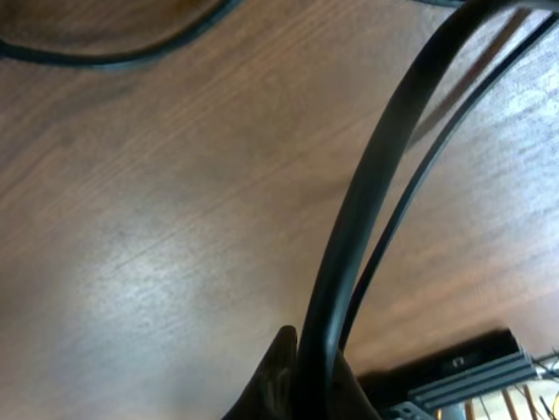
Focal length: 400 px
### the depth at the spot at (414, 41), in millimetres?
The camera is 168 millimetres from the spot at (414, 41).

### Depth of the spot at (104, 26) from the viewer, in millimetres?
166 millimetres or so.

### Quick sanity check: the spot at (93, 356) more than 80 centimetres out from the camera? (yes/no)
no

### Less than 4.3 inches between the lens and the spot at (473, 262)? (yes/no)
no

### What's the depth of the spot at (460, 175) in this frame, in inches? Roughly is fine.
The depth is 8 inches.

